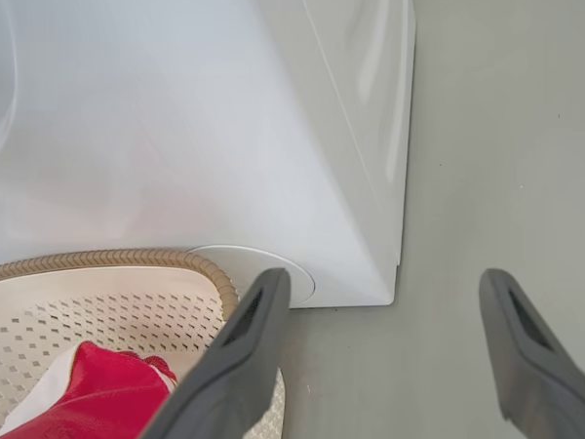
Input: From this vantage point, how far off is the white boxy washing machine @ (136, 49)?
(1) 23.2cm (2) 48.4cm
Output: (1)
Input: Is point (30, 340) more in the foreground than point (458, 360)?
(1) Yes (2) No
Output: (2)
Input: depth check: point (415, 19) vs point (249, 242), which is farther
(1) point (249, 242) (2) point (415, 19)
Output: (2)
